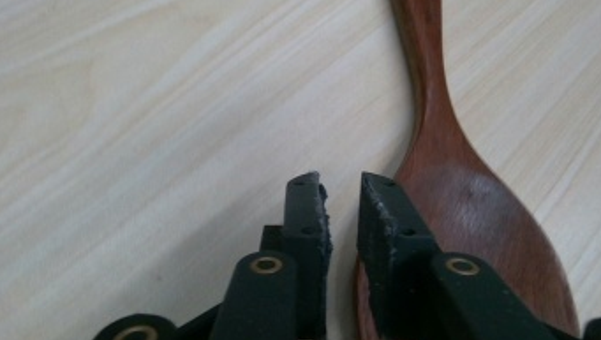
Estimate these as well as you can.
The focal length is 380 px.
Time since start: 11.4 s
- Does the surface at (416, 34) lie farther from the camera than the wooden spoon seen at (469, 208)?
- yes
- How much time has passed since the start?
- 11.4 s have passed since the start.
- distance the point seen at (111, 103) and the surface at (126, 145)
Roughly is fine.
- about 2 cm
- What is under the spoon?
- A pale wood-grain surface
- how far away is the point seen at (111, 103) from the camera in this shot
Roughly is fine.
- about 15 cm
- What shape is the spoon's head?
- The spoon's head is a rounded oval.
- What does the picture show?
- A black robot gripper is held over a dark brown wooden spoon lying on a pale wood-grain surface.
